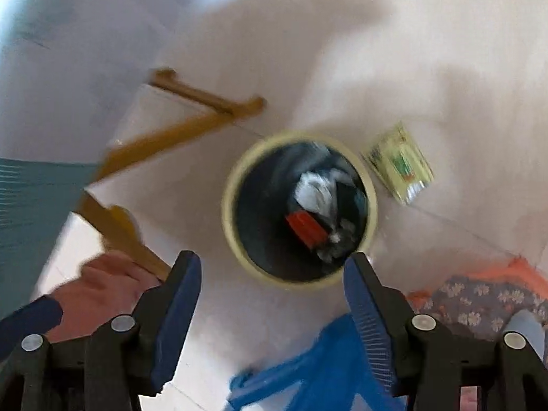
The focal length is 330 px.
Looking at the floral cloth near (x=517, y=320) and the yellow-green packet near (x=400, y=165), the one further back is the yellow-green packet.
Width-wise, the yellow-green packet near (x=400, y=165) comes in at 147 mm.
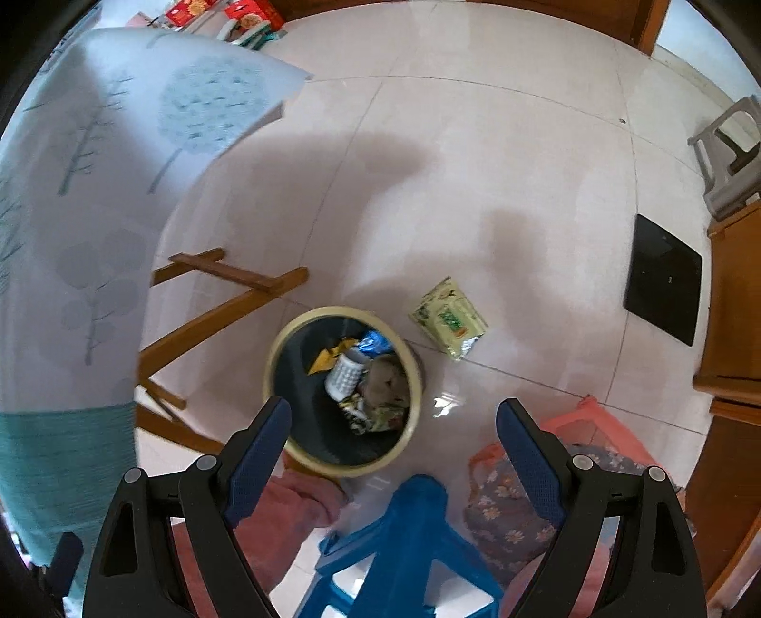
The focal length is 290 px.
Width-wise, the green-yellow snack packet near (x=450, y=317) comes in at 144 mm.
